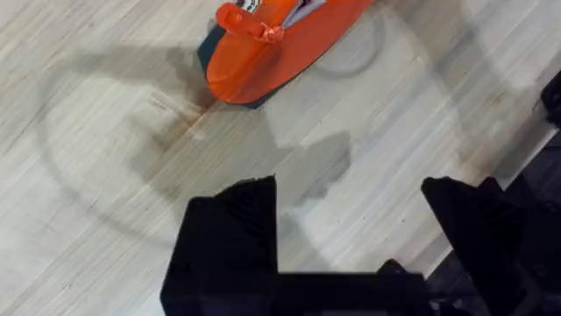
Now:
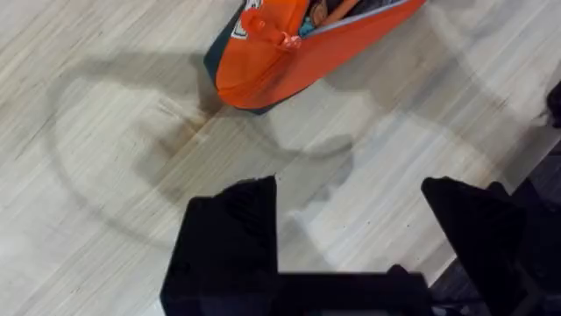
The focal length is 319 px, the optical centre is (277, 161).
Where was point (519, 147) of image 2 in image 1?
[513, 142]
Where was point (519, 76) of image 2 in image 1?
[514, 71]
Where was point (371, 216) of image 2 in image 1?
[366, 211]
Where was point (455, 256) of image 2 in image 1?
[451, 250]
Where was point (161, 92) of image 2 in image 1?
[154, 86]
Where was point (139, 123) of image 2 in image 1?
[132, 117]
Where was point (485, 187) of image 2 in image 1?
[479, 182]
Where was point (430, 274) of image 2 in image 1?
[425, 267]
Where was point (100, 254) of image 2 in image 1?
[93, 249]
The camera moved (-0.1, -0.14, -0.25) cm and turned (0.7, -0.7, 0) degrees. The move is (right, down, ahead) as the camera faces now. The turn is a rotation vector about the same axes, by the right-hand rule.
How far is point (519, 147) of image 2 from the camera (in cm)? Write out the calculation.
Match in image 1: (513, 142)
Lens distortion: small
Corrected for the turn = (513, 142) rotated by (-0.7, 0.7, 0) degrees = (519, 146)
Parallax in y = 146 - 147 = -1 px, too small to triangulate
Depth by eye ≈ 43.2 cm
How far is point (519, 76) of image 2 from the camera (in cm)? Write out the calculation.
Match in image 1: (514, 71)
Lens distortion: small
Corrected for the turn = (514, 71) rotated by (-0.7, 0.7, 0) degrees = (519, 74)
Parallax in y = 74 - 76 = -2 px, too small to triangulate
Depth by eye ≈ 41.2 cm
